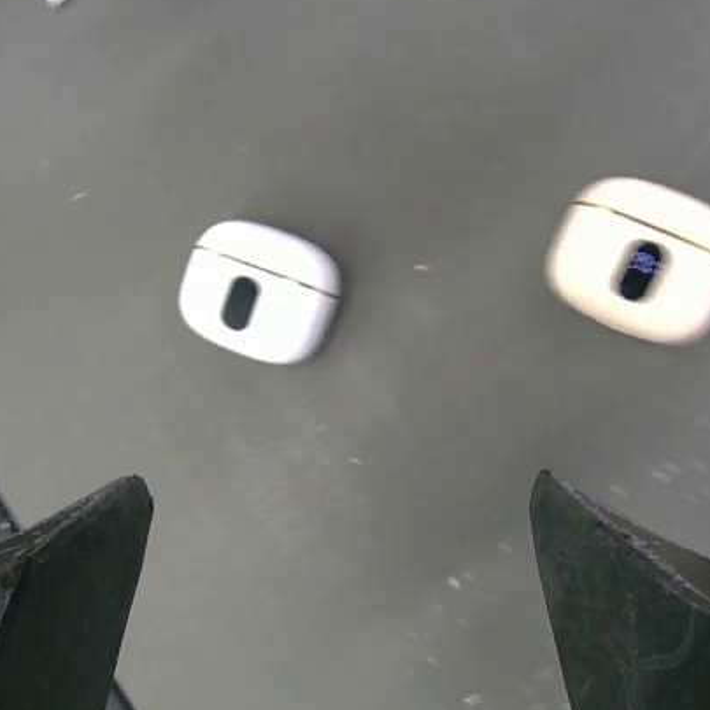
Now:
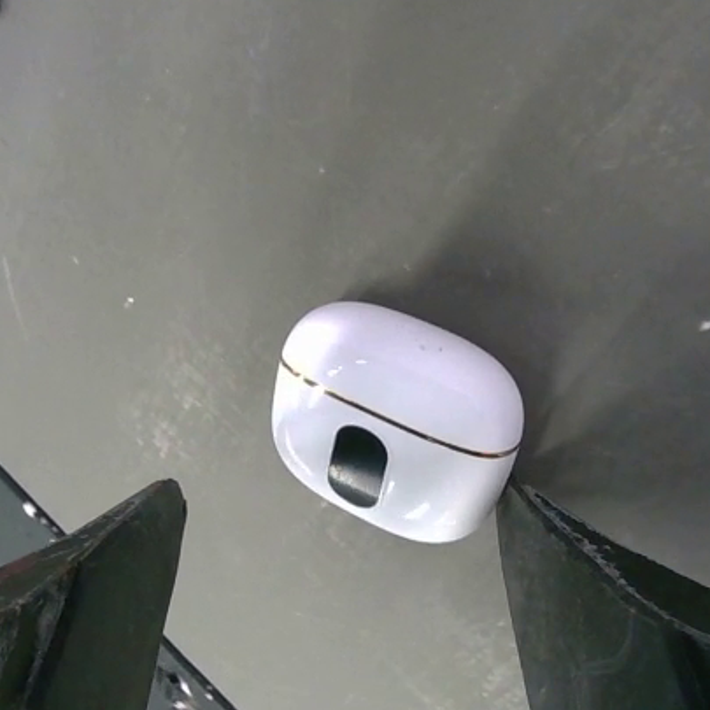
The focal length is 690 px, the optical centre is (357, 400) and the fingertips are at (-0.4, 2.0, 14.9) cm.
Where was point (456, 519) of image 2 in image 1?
[300, 342]
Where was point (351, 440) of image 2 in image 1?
[237, 286]
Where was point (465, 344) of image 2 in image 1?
[307, 243]
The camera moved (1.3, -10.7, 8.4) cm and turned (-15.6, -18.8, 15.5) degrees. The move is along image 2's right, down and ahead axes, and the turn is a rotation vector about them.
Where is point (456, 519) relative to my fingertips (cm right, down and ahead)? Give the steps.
Same point in image 1: (300, 342)
Lens distortion: small
With the camera's turn undone = (300, 342) rotated by (15.6, 18.8, -15.5) degrees = (490, 127)
Disparity in y = 127 - 519 = -392 px
Pixels from centre = 127 - 400 = -273 px
Depth = (focal length * move down - pixels from centre * move ahead) / disparity = (690 * (-10.7) - (-273) * 8.4) / (-392) = (-7383 - (-2293.2)) / (-392) = -5089.8 / (-392) = 13.0 cm
Right of the camera = (x - centre x) * depth / focal length = (456 - 357) * 13.0 / 690 = 1.9 cm
Down from the camera = (y - centre y) * depth / focal length = (519 - 400) * 13.0 / 690 = 2.2 cm
Offset = (right, down, depth) - fingertips = (1.9, 2.2, 13.0) - (-0.4, 2.0, 14.9) = (2.3, 0.2, -1.9) cm
Between the fingers? maybe
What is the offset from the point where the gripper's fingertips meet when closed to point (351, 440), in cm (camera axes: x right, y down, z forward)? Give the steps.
Same point in image 1: (237, 286)
Lens distortion: small
With the camera's turn undone = (237, 286) rotated by (15.6, 18.8, -15.5) degrees = (408, 90)
Disparity in y = 90 - 440 = -350 px
Pixels from centre = 90 - 400 = -310 px
Depth = (focal length * move down - pixels from centre * move ahead) / disparity = (690 * (-10.7) - (-310) * 8.4) / (-350) = (-7383 - (-2604)) / (-350) = -4779 / (-350) = 13.7 cm
Right of the camera = (x - centre x) * depth / focal length = (351 - 357) * 13.7 / 690 = -0.1 cm
Down from the camera = (y - centre y) * depth / focal length = (440 - 400) * 13.7 / 690 = 0.8 cm
Offset = (right, down, depth) - fingertips = (-0.1, 0.8, 13.7) - (-0.4, 2.0, 14.9) = (0.3, -1.2, -1.2) cm
Between the fingers? maybe
